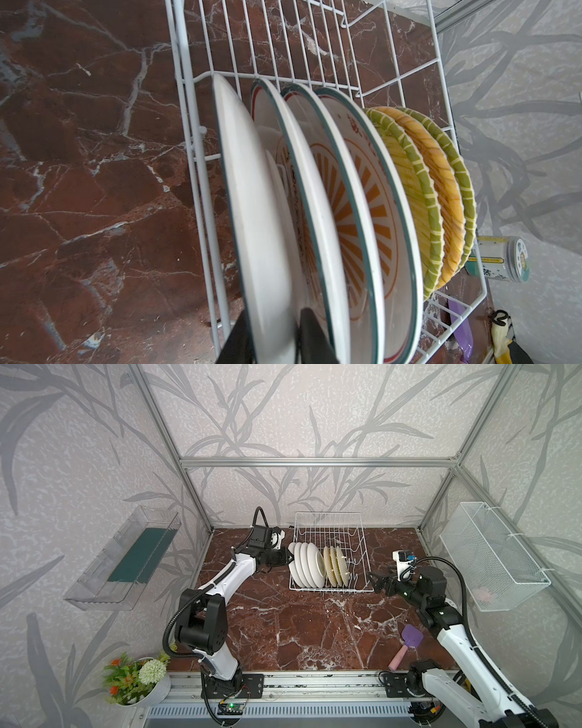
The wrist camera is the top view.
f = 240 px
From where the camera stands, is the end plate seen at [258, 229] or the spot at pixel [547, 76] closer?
Going with the end plate seen at [258, 229].
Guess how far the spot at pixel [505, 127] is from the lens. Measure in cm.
The camera is 61.7 cm from the spot at pixel [505, 127].
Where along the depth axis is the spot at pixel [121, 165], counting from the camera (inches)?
8.0 in from the camera.
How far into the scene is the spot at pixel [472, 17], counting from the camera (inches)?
Depth: 24.9 in.
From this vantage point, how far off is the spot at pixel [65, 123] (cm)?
That's 18.4 cm.
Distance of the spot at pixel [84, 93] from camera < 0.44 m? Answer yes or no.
Yes
